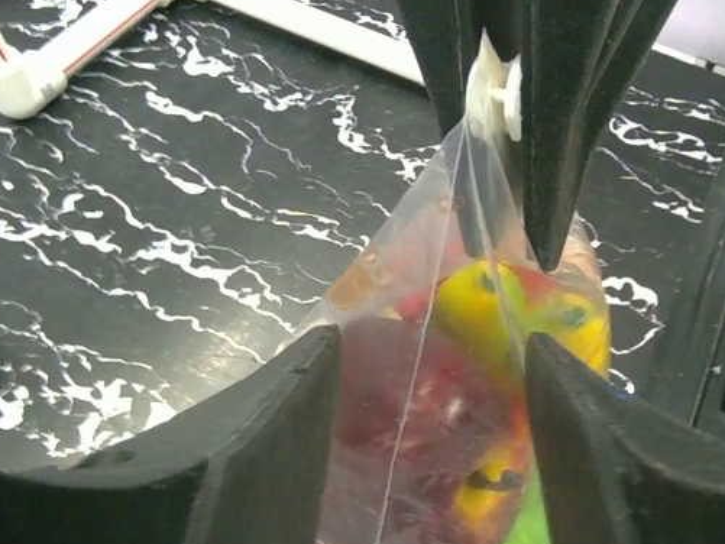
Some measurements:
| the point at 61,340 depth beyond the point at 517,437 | 253 mm |
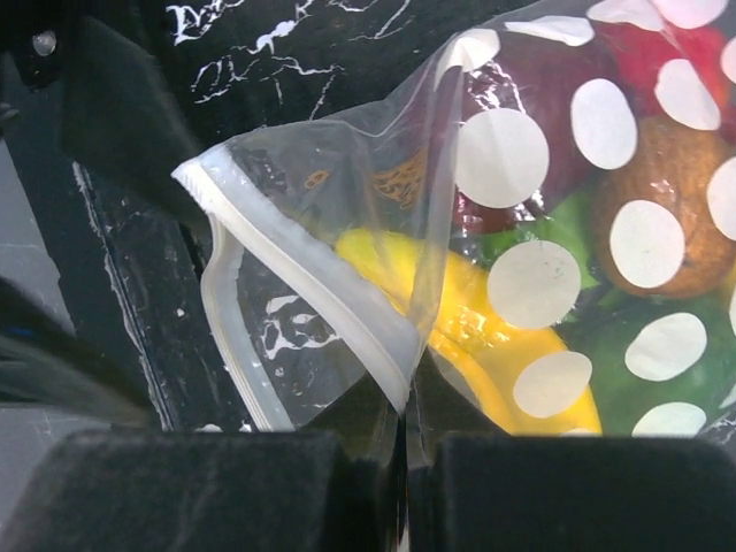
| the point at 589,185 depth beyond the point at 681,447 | 120 mm |
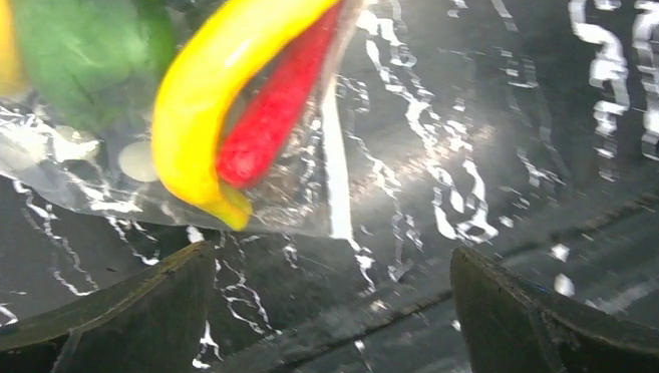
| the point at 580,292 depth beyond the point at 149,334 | 237 mm |
